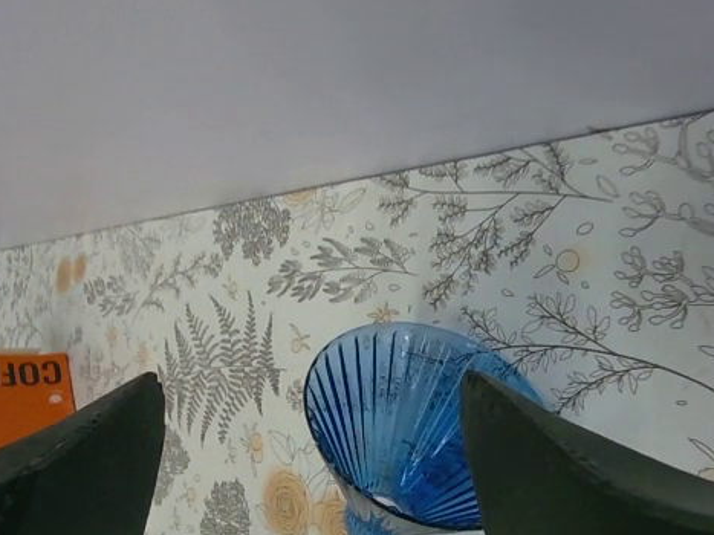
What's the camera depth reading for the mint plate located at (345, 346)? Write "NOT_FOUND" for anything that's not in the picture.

NOT_FOUND

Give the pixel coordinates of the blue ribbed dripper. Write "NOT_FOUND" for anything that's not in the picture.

(412, 431)

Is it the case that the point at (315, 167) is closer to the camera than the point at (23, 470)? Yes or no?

no

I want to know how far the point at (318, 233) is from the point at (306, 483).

About 5.5 inches.

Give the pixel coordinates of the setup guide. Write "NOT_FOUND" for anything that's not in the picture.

NOT_FOUND

